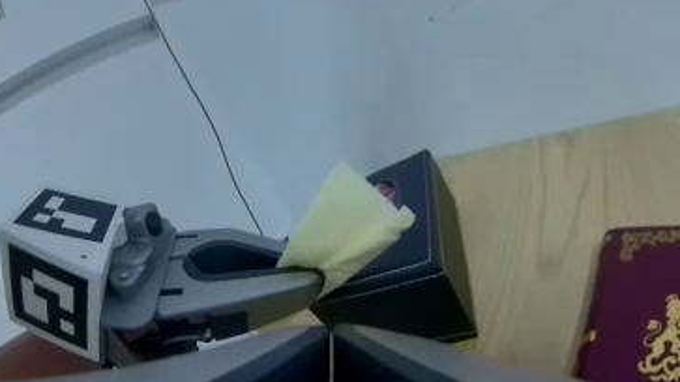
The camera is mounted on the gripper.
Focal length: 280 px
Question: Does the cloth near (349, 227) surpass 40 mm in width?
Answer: yes

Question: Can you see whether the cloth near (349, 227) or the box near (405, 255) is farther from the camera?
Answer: the box

